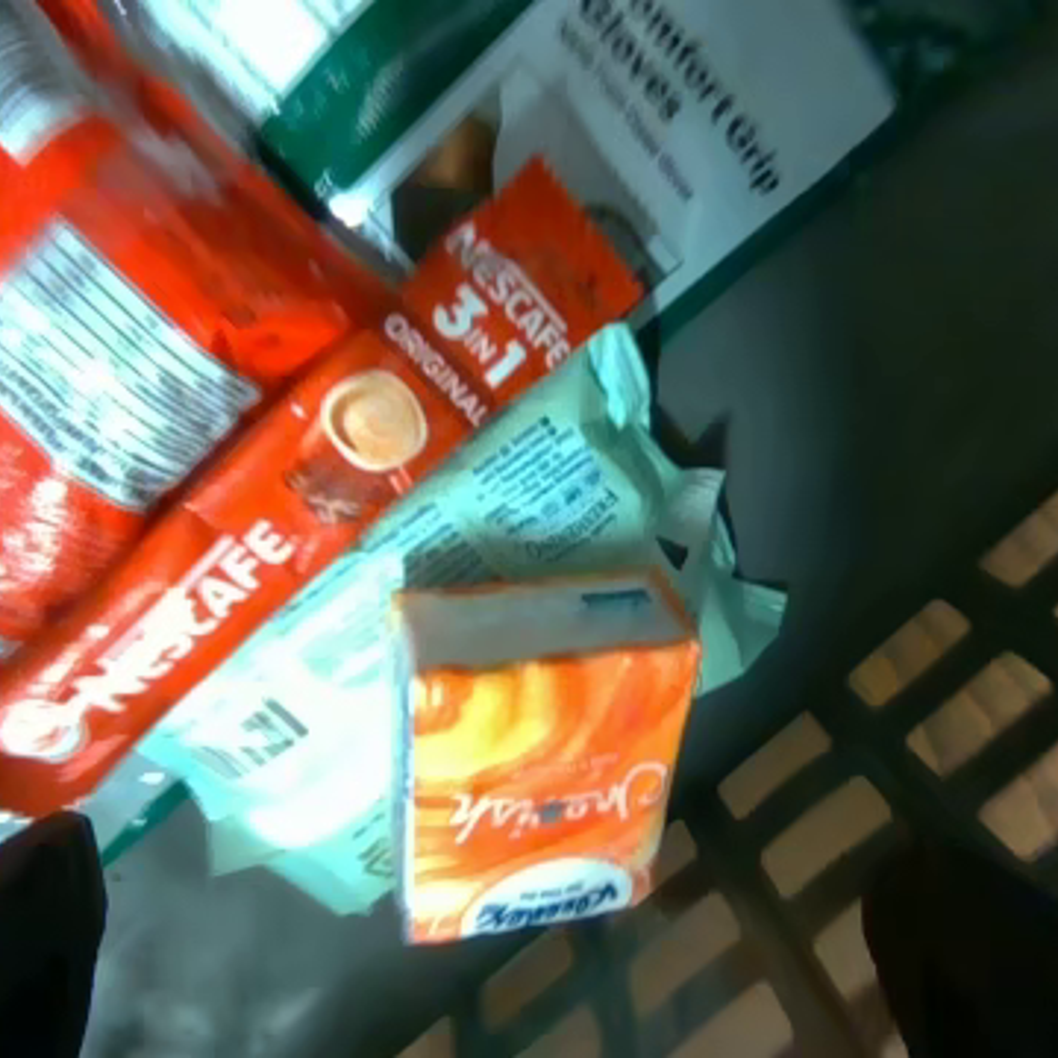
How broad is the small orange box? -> Probably around 0.050 m.
